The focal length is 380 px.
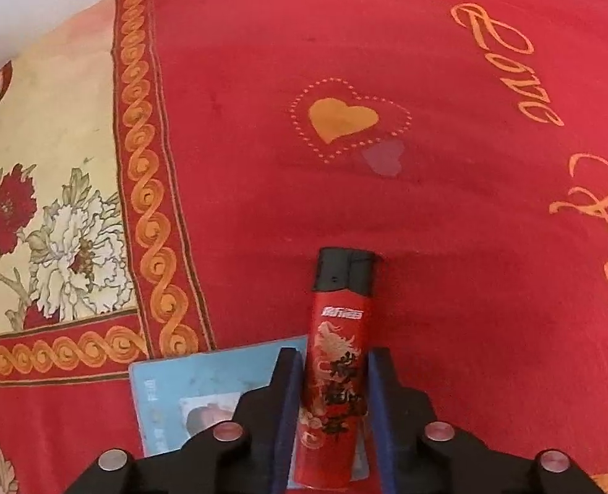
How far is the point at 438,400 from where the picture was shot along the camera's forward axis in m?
0.118

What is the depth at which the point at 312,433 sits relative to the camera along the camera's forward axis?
0.105 m

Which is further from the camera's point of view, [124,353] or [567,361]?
[124,353]

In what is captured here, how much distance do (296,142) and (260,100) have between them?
3.0 centimetres

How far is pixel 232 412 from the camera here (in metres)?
0.127

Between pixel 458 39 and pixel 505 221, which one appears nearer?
pixel 505 221

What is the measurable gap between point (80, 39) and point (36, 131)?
0.076 metres

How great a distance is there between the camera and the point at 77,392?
5.61 inches

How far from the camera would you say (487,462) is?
60mm

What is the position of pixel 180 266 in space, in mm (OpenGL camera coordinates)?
(-50, -7, -148)

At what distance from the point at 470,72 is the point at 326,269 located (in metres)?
0.113

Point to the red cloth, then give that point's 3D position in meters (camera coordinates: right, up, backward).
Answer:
[460, 187], at (0.059, 0.023, -0.136)

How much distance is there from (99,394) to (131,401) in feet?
0.060

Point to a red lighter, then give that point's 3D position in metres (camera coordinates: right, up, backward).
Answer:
(336, 360), at (0.009, -0.033, -0.109)

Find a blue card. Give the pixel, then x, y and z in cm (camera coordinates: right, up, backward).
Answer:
[206,385], at (-3.6, -5.0, -13.2)

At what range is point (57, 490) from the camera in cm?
13.2

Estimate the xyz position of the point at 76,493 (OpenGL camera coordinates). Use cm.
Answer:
(-4.4, -4.5, -5.1)

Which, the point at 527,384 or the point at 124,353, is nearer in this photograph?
the point at 527,384

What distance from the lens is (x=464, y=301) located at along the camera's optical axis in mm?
125

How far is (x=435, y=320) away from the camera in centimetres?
12.6
